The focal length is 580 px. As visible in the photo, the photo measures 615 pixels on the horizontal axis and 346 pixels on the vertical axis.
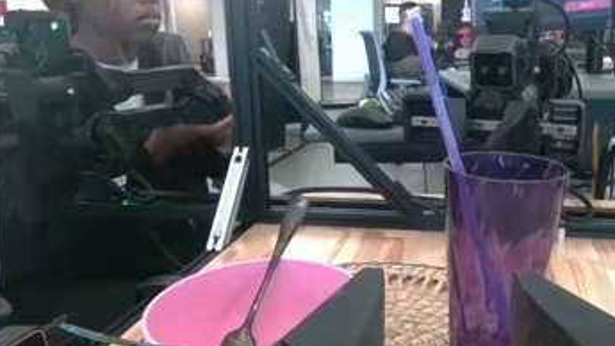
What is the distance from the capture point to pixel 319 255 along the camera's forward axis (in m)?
0.69

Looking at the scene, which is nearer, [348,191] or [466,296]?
[466,296]

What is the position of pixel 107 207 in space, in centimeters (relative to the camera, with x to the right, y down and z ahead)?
(-28.3, 5.2, 88.1)

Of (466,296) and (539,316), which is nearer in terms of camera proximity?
(539,316)

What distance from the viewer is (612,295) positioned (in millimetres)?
533

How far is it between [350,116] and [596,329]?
1.16 meters

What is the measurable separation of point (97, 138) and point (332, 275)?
0.51 metres

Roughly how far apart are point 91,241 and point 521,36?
2.300 feet

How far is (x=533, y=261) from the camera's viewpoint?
382mm

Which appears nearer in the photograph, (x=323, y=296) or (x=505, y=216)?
(x=505, y=216)

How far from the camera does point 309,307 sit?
1.488 ft

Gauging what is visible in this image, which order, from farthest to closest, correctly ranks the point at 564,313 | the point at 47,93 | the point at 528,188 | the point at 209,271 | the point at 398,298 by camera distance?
1. the point at 47,93
2. the point at 398,298
3. the point at 209,271
4. the point at 528,188
5. the point at 564,313

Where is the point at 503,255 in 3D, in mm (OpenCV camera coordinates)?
(136, 57, 382)

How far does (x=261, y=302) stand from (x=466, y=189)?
0.602 feet

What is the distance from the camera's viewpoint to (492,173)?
0.44 m

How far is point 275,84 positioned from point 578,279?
0.47 meters

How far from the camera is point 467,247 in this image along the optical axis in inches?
15.53

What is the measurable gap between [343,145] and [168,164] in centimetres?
29.0

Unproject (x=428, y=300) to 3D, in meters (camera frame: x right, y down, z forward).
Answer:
(0.118, 0.124, 0.544)

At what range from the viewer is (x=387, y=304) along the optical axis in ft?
1.78

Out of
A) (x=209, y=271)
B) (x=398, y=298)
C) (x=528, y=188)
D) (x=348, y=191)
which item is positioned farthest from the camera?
(x=348, y=191)

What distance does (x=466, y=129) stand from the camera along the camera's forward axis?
22.55 inches

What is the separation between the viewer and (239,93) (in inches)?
32.50
